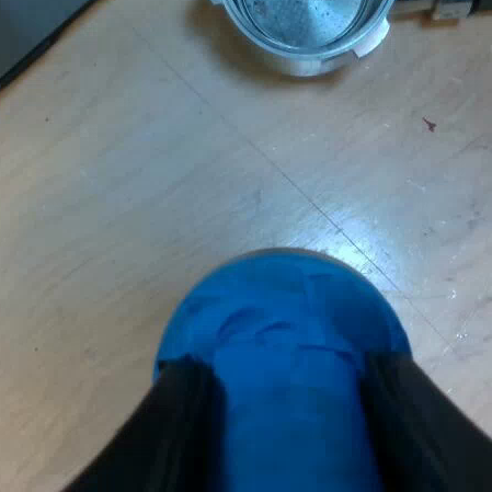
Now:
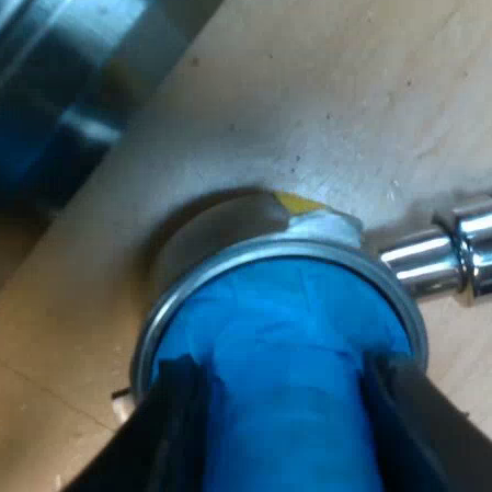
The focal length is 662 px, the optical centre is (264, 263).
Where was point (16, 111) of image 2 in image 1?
out of view
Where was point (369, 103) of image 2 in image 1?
out of view
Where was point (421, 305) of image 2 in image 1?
[409, 40]
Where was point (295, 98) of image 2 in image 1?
out of view
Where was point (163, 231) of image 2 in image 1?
out of view
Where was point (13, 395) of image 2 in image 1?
[127, 42]
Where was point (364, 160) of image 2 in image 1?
out of view
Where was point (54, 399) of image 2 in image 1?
[152, 51]
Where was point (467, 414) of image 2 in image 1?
[434, 125]
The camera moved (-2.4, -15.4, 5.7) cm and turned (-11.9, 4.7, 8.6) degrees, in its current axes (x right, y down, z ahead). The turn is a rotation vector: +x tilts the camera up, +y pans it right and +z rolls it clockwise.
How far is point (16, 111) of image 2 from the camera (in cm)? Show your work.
Same point in image 1: out of view, so can't triangulate
Depth ~ 10.7 cm
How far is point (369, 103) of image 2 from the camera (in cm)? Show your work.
Same point in image 1: out of view, so can't triangulate
Depth ~ 16.9 cm
